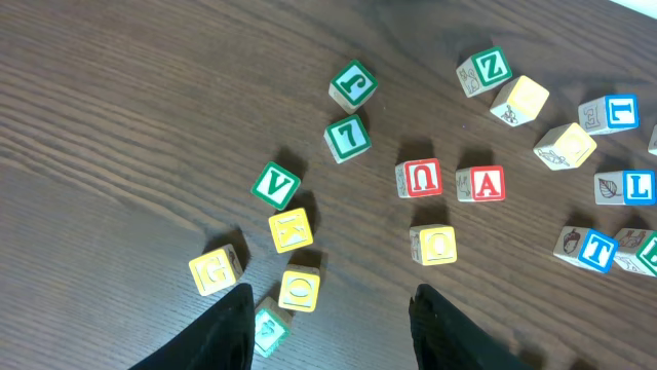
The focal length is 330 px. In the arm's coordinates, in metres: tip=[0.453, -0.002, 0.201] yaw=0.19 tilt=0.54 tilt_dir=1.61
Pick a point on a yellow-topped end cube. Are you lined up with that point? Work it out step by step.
Yellow-topped end cube: pixel (300, 287)
Spot straight below the gripper: (309, 243)
Gap right in the picture ≈ -0.007 m
Gap up in the picture ≈ -0.034 m
Picture right, in the arm's axes = (cos(yaw), sin(yaw)) = (cos(0.19), sin(0.19)) = (0.982, 0.189)
Picture up, in the arm's axes = (-sin(yaw), cos(yaw)) = (-0.189, 0.982)
Move = gap right × picture right + gap up × picture up = -0.007 × (0.982, 0.189) + (-0.034) × (-0.189, 0.982) = (0.000, -0.035) m
Goal = tip + move = (0.453, -0.002) + (0.000, -0.035) = (0.453, -0.037) m
Length of the move = √(0.000² + (-0.035)²) = 0.035 m
Lined up (within 0.02 m)? 0.035 ≥ 0.02, so no
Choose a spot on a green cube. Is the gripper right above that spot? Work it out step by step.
Green cube: pixel (277, 184)
Spot straight below the gripper: (309, 243)
Gap right in the picture ≈ -0.025 m
Gap up in the picture ≈ 0.048 m
Picture right, in the arm's axes = (cos(yaw), sin(yaw)) = (cos(0.19), sin(0.19)) = (0.982, 0.189)
Picture up, in the arm's axes = (-sin(yaw), cos(yaw)) = (-0.189, 0.982)
Move = gap right × picture right + gap up × picture up = -0.025 × (0.982, 0.189) + 0.048 × (-0.189, 0.982) = (-0.034, 0.042) m
Goal = tip + move = (0.453, -0.002) + (-0.034, 0.042) = (0.419, 0.040) m
Length of the move = √((-0.034)² + 0.042²) = 0.054 m
Lined up (within 0.02 m)? 0.054 ≥ 0.02, so no
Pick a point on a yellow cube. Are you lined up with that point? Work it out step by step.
Yellow cube: pixel (288, 222)
Spot straight below the gripper: (309, 243)
Gap right in the picture ≈ -0.016 m
Gap up in the picture ≈ 0.017 m
Picture right, in the arm's axes = (cos(yaw), sin(yaw)) = (cos(0.19), sin(0.19)) = (0.982, 0.189)
Picture up, in the arm's axes = (-sin(yaw), cos(yaw)) = (-0.189, 0.982)
Move = gap right × picture right + gap up × picture up = -0.016 × (0.982, 0.189) + 0.017 × (-0.189, 0.982) = (-0.019, 0.014) m
Goal = tip + move = (0.453, -0.002) + (-0.019, 0.014) = (0.434, 0.012) m
Length of the move = √((-0.019)² + 0.014²) = 0.024 m
Lined up (within 0.02 m)? 0.024 ≥ 0.02, so no
